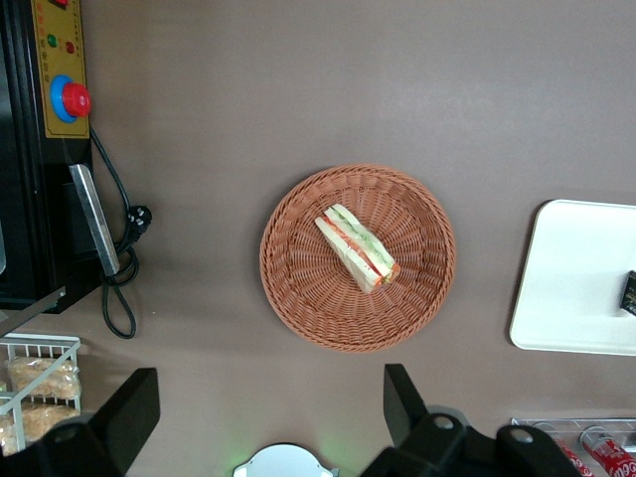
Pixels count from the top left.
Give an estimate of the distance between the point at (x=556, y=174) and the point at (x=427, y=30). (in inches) My estimate is 11.8 inches.
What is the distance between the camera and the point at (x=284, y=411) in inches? 27.7 inches.
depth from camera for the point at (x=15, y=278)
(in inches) That's 18.3 inches.
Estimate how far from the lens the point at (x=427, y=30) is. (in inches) Roughly 21.6 inches from the viewpoint.
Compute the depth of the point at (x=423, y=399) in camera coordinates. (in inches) 27.8 inches from the camera.
